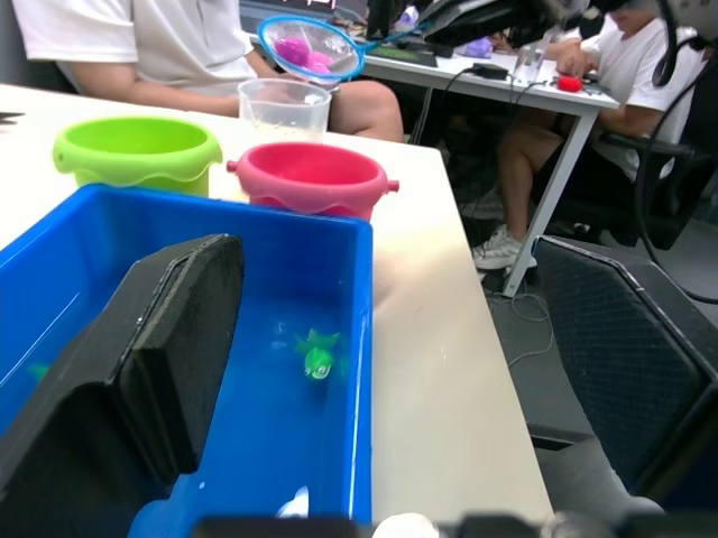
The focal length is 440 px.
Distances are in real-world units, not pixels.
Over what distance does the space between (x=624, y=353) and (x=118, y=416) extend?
74 millimetres

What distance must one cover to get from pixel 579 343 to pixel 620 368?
0.012 m

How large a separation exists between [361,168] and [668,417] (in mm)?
318

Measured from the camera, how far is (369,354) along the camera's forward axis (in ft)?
0.676

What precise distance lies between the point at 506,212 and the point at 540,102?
0.481 metres

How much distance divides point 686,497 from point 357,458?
0.113m

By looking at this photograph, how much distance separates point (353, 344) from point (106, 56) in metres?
0.777

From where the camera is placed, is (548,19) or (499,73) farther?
(499,73)

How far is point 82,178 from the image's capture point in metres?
0.299

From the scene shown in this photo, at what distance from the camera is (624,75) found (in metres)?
1.234

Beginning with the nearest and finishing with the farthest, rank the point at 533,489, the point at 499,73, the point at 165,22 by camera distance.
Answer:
the point at 533,489, the point at 165,22, the point at 499,73

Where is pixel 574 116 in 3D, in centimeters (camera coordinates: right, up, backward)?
(65.4, 46.1, -129.3)

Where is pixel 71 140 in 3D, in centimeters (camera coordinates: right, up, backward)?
(-21.1, 9.6, -32.0)

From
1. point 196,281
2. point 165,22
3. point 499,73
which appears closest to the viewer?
point 196,281

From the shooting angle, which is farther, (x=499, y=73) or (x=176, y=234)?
(x=499, y=73)

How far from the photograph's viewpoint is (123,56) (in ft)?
2.445

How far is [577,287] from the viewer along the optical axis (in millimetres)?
81

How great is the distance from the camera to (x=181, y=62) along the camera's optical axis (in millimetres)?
836

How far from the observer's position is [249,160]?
33.4 cm

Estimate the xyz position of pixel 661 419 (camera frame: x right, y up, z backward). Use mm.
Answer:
(44, -21, -61)

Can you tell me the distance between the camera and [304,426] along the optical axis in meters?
0.230

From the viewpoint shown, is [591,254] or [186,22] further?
[186,22]

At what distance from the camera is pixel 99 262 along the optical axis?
293 millimetres
